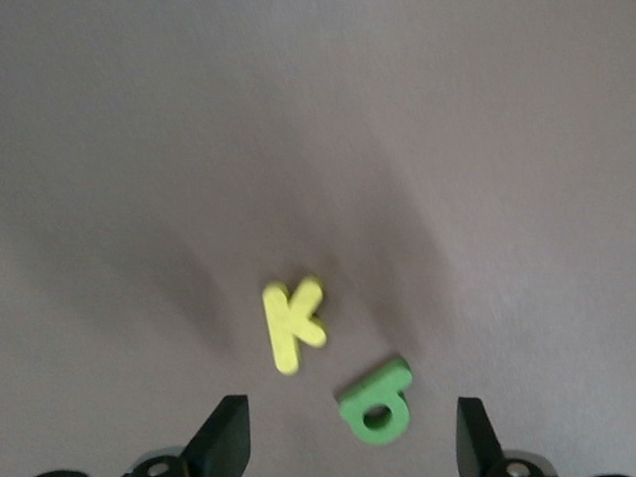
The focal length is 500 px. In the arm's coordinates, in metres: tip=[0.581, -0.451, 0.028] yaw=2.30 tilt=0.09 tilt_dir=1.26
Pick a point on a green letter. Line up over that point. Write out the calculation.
Green letter: at (376, 399)
Going straight down, the gripper lands at: (352, 397)
Gap right in the picture ~ 0.009 m
Gap up in the picture ~ -0.001 m
Picture right, in the arm's axes = (cos(yaw), sin(yaw)) = (cos(2.30), sin(2.30)) = (-0.666, 0.746)
Picture up, in the arm's axes = (-sin(yaw), cos(yaw)) = (-0.746, -0.666)
Move = gap right * picture right + gap up * picture up = 0.009 * (-0.666, 0.746) + (-0.001) * (-0.746, -0.666) = (-0.005, 0.007) m
Target = tip + move = (0.581, -0.451) + (-0.005, 0.007) = (0.576, -0.444) m
Distance to move = sqrt((-0.005)**2 + 0.007**2) = 0.009 m
Lined up before the move (within 0.02 m)? 0.009 < 0.02, so yes
